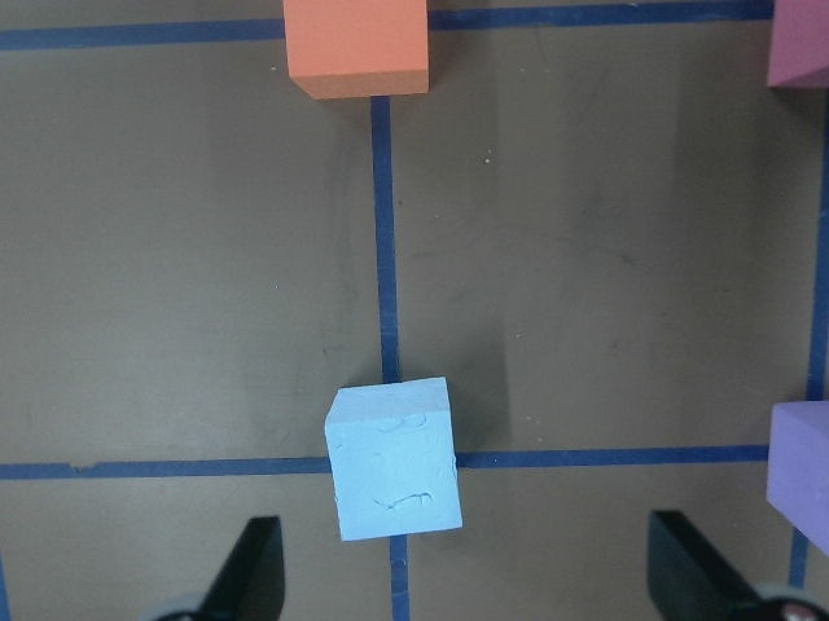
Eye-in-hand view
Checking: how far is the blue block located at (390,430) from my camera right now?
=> 0.282 m
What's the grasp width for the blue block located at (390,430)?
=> 0.058 m
